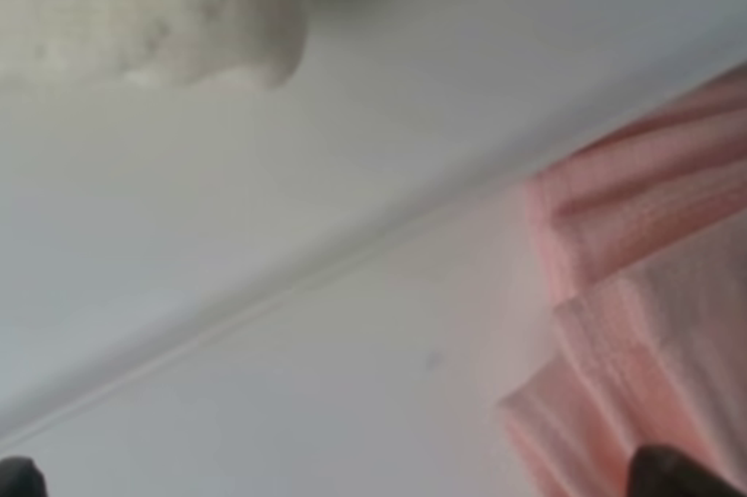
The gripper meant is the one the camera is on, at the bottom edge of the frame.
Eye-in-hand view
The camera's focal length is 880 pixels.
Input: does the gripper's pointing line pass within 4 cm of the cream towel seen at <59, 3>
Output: No
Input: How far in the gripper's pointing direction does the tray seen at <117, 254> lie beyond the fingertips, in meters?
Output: Approx. 0.084 m
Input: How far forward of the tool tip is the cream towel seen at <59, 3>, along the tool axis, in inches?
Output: Approx. 0.7 in
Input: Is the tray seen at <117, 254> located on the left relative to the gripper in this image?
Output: Yes
